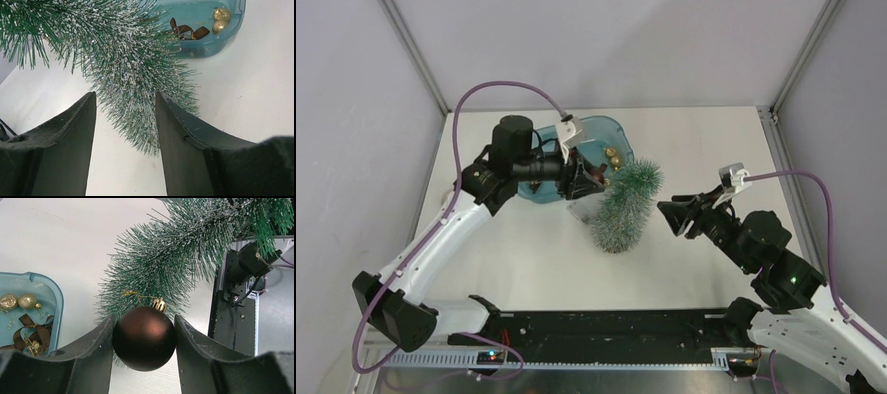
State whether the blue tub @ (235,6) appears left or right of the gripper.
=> For the blue tub @ (235,6), it's right.
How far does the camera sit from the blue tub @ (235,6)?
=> Its depth is about 45.4 centimeters.
